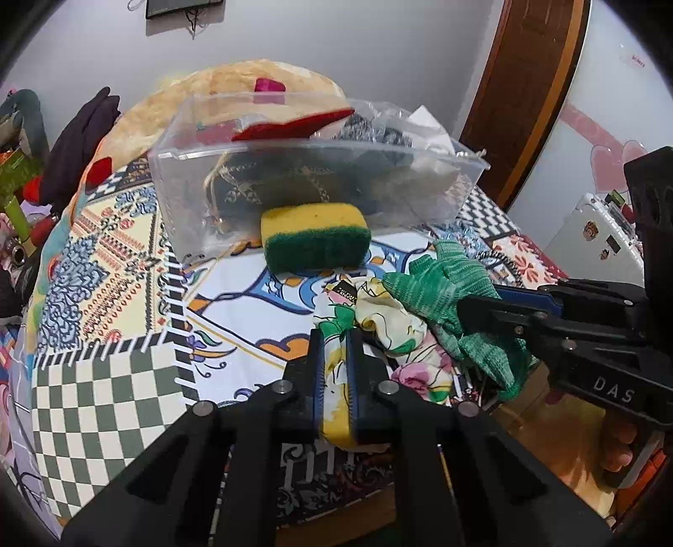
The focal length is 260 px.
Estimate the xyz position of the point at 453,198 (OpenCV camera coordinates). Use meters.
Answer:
(0.105, -0.066, 0.211)

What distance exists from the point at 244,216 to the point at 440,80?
206.6cm

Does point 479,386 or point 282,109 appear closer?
point 479,386

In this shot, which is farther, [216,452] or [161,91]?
[161,91]

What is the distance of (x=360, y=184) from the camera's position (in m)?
0.164

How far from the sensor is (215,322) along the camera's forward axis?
0.423 ft

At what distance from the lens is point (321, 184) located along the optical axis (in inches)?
6.07

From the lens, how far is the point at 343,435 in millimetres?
76

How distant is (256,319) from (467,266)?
0.127 m

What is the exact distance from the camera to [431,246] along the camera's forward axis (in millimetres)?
209

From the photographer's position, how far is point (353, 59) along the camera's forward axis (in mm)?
1161

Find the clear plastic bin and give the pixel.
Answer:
(294,168)

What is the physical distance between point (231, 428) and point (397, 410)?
0.164 ft

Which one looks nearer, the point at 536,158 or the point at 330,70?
the point at 536,158

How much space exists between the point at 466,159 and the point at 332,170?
0.381 ft

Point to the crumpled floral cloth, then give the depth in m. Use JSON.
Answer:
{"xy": [378, 319], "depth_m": 0.127}

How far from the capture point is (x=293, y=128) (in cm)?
12.2

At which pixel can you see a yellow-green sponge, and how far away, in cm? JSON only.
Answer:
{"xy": [316, 235], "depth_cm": 14.2}

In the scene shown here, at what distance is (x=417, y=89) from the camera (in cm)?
145.7

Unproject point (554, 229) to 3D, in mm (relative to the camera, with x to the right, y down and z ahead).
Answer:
(993, -190, 858)
